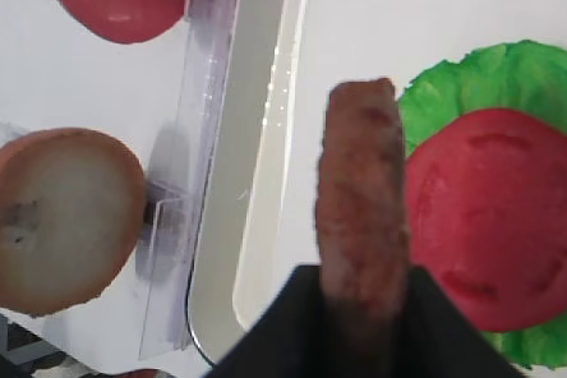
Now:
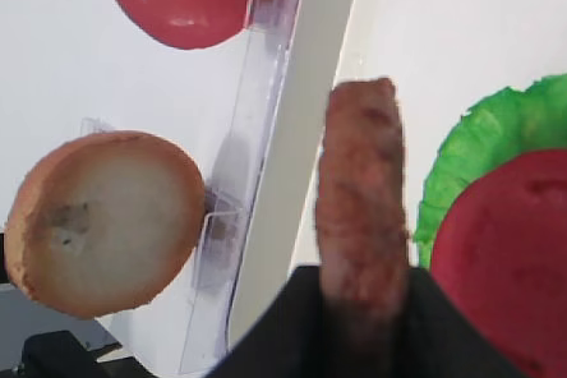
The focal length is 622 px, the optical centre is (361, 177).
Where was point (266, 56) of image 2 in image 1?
[199, 47]
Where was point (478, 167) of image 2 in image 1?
[423, 131]
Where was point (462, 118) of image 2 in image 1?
[406, 89]
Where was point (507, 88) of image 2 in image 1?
[444, 61]
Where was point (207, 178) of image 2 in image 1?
[146, 168]
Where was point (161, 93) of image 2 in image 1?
[83, 91]
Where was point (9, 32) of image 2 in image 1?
out of view
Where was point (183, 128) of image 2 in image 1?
[112, 124]
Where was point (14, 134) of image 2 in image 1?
out of view
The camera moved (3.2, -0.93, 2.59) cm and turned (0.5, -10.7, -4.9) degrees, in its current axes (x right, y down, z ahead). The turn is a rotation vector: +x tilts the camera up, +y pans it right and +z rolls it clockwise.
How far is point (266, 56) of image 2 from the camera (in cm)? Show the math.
In image 1: (199, 47)
Lens distortion: small
With the camera's turn undone = (199, 47) rotated by (-0.5, 10.7, 4.9) degrees = (330, 48)
Shift in x = 330 - 266 = 64 px
Pixels from centre = 330 - 361 = -31 px
Depth = (focal length * move right - pixels from centre * move ahead) / shift = (622 * 3.2 - (-31) * 2.59) / 64 = (1990.4 - (-80.29)) / 64 = 2070.69 / 64 = 32.4 cm
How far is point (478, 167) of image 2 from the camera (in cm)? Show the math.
In image 1: (423, 131)
Lens distortion: small
With the camera's turn undone = (423, 131) rotated by (-0.5, 10.7, 4.9) degrees = (547, 146)
Shift in x = 547 - 478 = 69 px
Pixels from centre = 547 - 361 = 186 px
Depth = (focal length * move right - pixels from centre * move ahead) / shift = (622 * 3.2 - 186 * 2.59) / 69 = (1990.4 - 481.74) / 69 = 1508.66 / 69 = 21.9 cm
